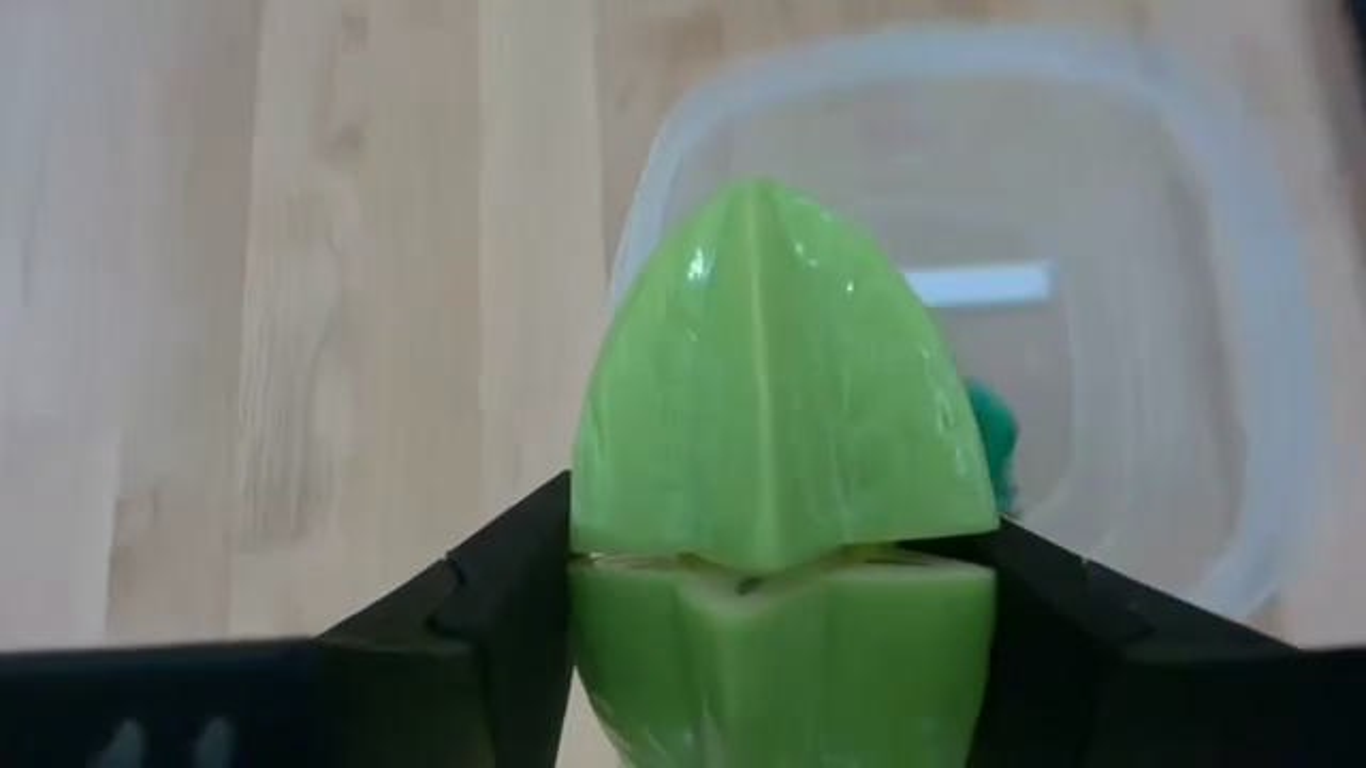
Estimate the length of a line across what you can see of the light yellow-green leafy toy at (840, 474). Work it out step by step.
Physical span: about 4.9 cm
Endpoints: (575, 474), (989, 474)
Span in the image = 989 - 575 = 414 px
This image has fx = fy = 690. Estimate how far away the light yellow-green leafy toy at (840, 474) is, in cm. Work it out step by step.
Depth = focal length * physical span / span in the image = 690 * 4.9 / 414 = 8.2 cm
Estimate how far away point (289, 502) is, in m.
0.241
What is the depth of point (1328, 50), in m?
0.218
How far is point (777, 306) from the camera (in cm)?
8.1
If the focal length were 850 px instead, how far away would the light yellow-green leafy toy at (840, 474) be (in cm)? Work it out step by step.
Depth = focal length * physical span / span in the image = 850 * 4.9 / 414 = 10.1 cm
